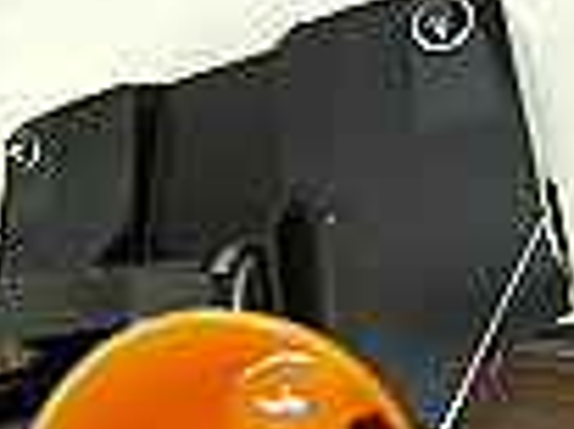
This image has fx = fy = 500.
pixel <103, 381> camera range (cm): 14.0
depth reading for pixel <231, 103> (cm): 59.6
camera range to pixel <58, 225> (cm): 62.6
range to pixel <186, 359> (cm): 15.0
